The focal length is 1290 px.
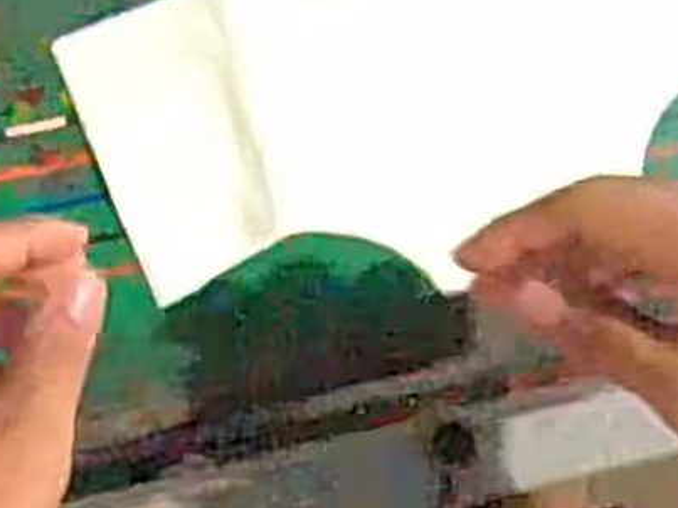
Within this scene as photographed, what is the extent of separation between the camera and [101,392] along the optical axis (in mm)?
509

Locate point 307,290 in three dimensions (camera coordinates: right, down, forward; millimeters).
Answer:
(-13, 14, 515)

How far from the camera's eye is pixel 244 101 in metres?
0.509

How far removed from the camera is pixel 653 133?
51.8cm

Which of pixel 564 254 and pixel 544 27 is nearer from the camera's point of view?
pixel 564 254

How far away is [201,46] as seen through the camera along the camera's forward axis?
505 millimetres

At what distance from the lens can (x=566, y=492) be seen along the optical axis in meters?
0.508

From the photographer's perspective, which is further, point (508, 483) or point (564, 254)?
point (508, 483)

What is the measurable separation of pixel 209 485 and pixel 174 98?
0.499 ft

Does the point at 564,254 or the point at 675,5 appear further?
the point at 675,5

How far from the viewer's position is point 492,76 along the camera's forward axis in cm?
51.5

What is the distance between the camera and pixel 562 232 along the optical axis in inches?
15.15

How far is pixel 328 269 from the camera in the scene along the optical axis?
0.515m

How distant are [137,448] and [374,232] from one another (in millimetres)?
124

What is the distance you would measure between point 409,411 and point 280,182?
105mm

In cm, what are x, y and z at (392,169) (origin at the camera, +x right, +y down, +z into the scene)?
(2.2, -3.4, 51.5)

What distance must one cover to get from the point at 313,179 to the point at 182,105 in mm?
59

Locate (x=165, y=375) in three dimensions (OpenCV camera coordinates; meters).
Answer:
(-0.067, 0.047, 0.512)

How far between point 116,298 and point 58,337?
0.112m

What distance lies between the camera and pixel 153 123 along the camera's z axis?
0.509 metres

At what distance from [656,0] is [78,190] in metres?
0.246
